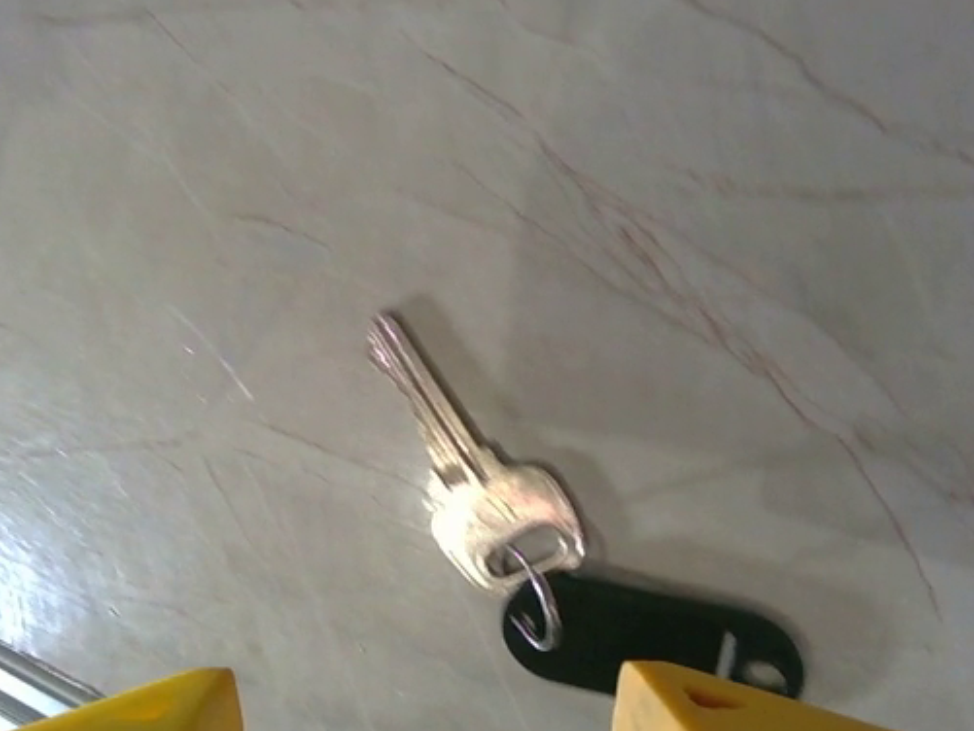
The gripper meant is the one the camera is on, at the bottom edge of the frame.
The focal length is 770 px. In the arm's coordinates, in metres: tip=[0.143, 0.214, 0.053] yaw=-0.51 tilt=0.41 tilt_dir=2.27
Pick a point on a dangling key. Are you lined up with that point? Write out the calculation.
Dangling key: at (488, 500)
Going straight down, the gripper lands at: (518, 549)
Error right in the picture ≈ -0.006 m
Error up in the picture ≈ 0.008 m
Picture right, in the arm's axes = (cos(yaw), sin(yaw)) = (cos(-0.51), sin(-0.51)) = (0.873, -0.488)
Picture up, in the arm's axes = (-sin(yaw), cos(yaw)) = (0.488, 0.873)
Move = error right · picture right + error up · picture up = -0.006 · (0.873, -0.488) + 0.008 · (0.488, 0.873) = (-0.001, 0.010) m
Target = tip + move = (0.143, 0.214) + (-0.001, 0.010) = (0.142, 0.224) m
Distance to move = √((-0.001)² + 0.010²) = 0.010 m
Lined up (within 0.02 m)? 0.010 < 0.02, so yes
